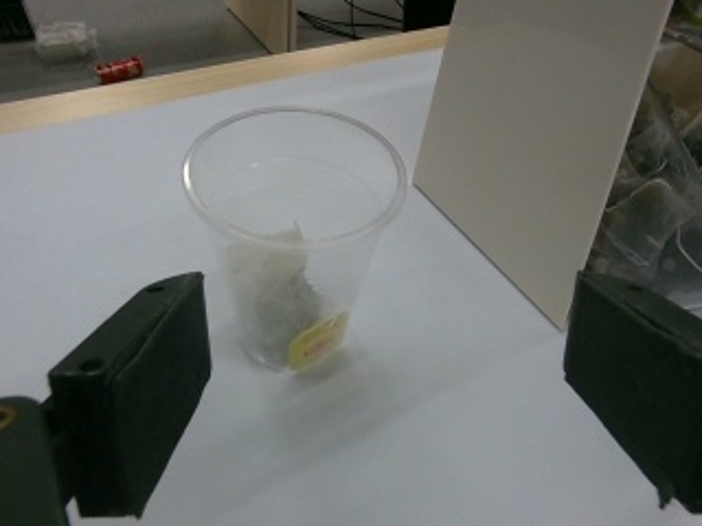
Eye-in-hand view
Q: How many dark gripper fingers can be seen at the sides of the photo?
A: Two fingers
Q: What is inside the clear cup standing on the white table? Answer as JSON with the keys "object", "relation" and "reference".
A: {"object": "tea bag", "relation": "in", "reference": "clear cup"}
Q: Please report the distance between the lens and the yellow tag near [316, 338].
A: Somewhere near 19.1cm.
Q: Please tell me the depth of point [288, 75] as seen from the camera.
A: 40.9cm from the camera.
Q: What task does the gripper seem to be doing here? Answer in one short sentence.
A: The open gripper seems to be about to pick up the clear cup with a tea bag in it.
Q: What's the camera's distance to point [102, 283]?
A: Around 22.8cm.
